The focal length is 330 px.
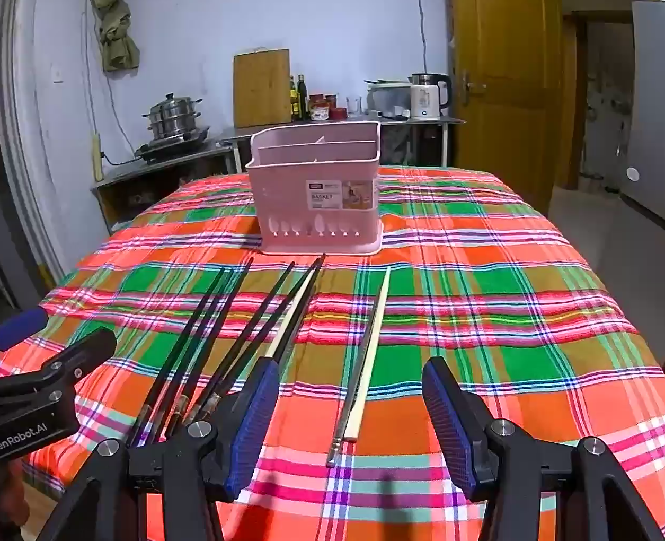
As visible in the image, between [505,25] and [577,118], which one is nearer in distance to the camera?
[505,25]

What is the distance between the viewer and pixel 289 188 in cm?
34.8

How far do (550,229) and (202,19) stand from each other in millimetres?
1963

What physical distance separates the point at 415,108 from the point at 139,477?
5.415 ft

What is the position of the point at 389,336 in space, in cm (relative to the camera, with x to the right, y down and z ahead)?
(4.6, 5.3, 25.7)

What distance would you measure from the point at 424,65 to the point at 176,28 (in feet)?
4.872

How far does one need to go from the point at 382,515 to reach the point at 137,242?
49.9 cm

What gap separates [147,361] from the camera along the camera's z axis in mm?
250

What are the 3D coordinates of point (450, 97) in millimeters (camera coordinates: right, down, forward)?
(576, -870, 1386)

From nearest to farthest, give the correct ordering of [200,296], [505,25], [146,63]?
[200,296]
[505,25]
[146,63]

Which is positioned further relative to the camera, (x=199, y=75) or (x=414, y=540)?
(x=199, y=75)

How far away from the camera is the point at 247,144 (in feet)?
4.880

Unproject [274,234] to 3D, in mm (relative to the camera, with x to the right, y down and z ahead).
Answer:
(-70, -43, 386)

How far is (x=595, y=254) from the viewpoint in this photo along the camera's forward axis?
1630 millimetres

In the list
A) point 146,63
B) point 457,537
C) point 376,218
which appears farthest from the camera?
point 146,63

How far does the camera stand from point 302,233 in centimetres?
37.7

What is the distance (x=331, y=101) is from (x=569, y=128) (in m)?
2.447

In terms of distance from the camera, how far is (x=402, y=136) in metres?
1.741

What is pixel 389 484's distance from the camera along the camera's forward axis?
0.151 meters

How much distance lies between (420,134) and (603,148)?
105.28 inches

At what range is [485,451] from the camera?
65 millimetres

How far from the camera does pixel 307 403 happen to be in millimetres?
208

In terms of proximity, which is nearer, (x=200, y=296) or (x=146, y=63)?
(x=200, y=296)
